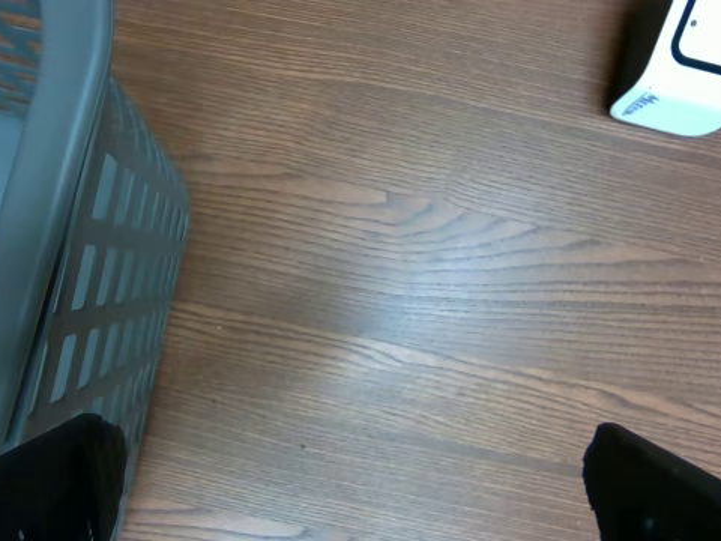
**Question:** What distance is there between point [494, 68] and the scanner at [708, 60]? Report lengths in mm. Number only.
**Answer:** 153

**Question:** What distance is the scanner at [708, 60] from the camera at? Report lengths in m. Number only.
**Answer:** 0.360

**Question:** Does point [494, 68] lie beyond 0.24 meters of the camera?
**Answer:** yes

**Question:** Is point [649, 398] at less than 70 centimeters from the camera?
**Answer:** yes

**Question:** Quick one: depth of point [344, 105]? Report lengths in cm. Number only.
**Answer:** 40.9

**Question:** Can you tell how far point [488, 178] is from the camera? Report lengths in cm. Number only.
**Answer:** 41.5

